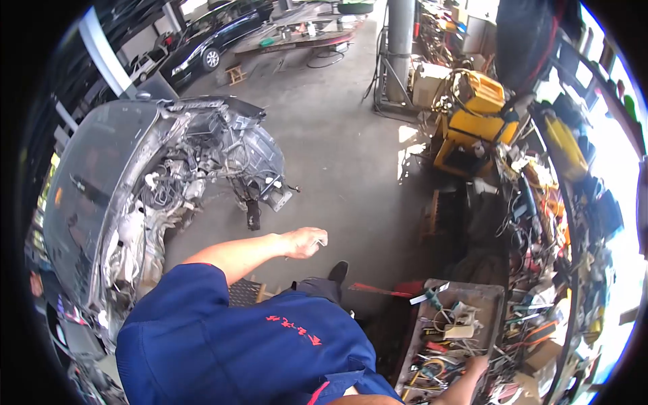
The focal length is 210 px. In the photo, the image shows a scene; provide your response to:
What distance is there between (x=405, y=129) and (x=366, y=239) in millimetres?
1168

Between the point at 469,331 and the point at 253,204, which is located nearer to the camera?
the point at 469,331

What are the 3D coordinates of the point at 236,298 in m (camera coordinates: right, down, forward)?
(-0.645, 0.576, 1.124)

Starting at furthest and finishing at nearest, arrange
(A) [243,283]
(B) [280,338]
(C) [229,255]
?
(A) [243,283], (C) [229,255], (B) [280,338]

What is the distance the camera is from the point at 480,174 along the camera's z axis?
4.633 ft

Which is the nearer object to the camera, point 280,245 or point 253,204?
point 280,245

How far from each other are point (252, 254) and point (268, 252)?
1.80 inches

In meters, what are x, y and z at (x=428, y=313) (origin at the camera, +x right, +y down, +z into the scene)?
(0.325, 0.374, 0.616)

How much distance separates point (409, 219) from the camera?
1.512 m

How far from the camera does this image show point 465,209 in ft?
4.237

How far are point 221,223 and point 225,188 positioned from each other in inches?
13.46

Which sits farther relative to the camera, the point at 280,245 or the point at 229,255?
the point at 280,245

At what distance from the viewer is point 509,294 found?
2.234ft

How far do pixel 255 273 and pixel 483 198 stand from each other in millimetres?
1814

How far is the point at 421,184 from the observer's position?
1602 mm

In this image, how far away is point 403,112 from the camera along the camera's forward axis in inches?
79.02

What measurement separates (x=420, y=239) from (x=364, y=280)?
0.520m

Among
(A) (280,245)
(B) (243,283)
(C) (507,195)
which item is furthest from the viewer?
(B) (243,283)

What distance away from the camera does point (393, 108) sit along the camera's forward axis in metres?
2.026

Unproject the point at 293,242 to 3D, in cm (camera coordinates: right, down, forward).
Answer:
(-10.9, 8.6, 51.0)

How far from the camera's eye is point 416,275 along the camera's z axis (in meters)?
1.355

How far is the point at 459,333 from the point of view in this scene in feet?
1.735

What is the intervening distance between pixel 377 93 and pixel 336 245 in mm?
1598
